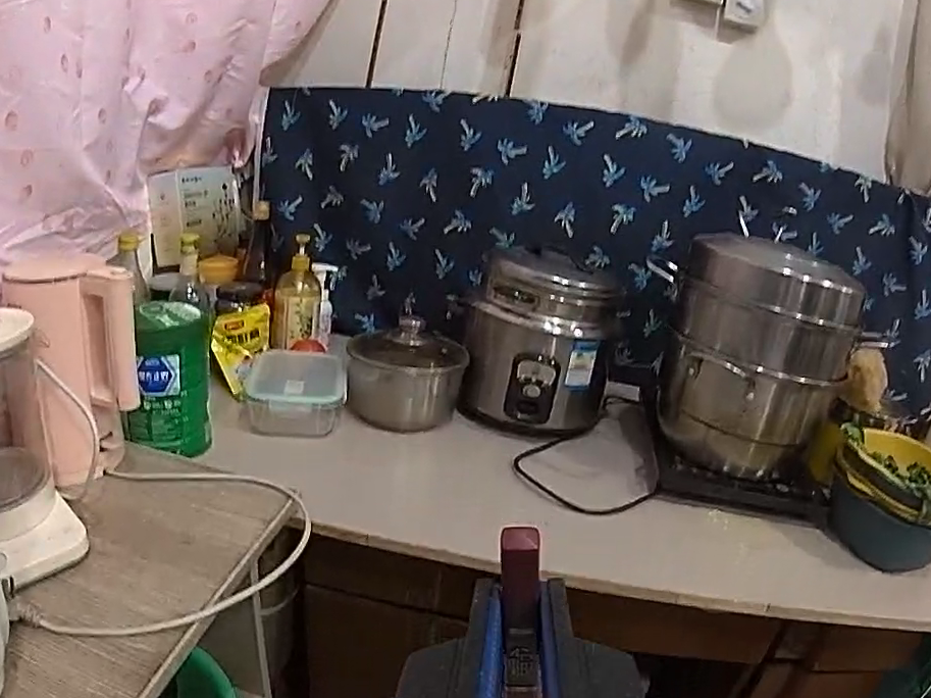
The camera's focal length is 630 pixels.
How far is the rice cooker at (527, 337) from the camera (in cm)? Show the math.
Real span ≈ 22.4 cm
Endpoints: (466, 329), (611, 349)
Apparent span = √((611 − 466)² + (349 − 329)²) = 146 px
Depth = focal length × real span ÷ apparent span = 630 × 22.4 ÷ 146 = 96.7 cm
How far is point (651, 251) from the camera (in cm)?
110.2
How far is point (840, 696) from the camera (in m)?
0.902
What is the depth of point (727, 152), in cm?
101.3
